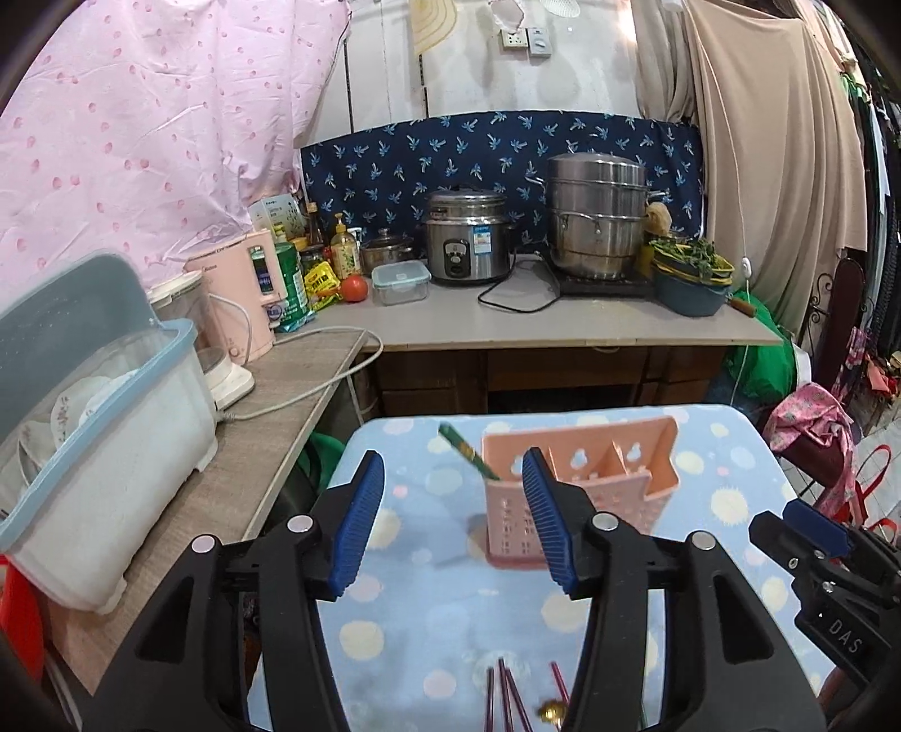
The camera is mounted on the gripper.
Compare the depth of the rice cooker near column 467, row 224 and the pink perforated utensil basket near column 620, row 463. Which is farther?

The farther one is the rice cooker.

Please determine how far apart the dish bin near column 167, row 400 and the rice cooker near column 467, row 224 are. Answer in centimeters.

~78.5 cm

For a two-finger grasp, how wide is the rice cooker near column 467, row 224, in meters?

roughly 0.231 m

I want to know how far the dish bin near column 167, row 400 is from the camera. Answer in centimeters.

Maybe 29.2 cm.

